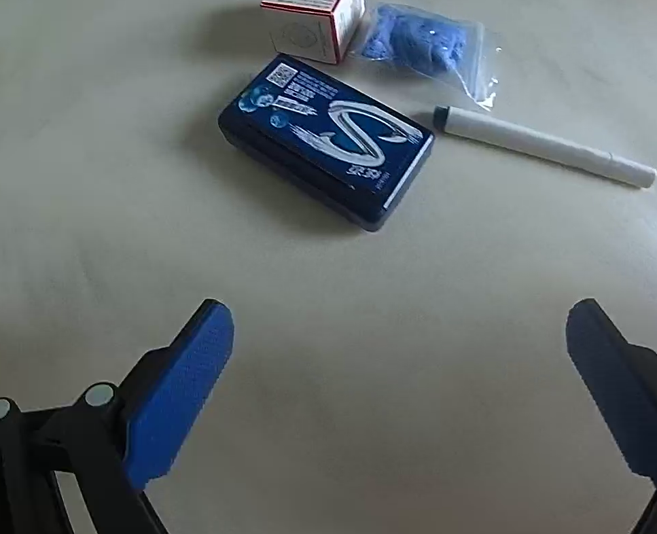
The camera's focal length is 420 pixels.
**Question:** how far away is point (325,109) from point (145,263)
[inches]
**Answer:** Just about 4.6 in.

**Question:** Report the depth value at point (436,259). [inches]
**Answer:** Somewhere near 7.1 in.

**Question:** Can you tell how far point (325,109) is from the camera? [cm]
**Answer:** Estimated at 17.6 cm.

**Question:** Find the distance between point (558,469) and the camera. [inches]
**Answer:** 6.1 in, roughly.

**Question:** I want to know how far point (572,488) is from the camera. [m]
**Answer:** Estimated at 0.153 m.

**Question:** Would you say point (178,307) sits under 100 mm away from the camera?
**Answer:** No.

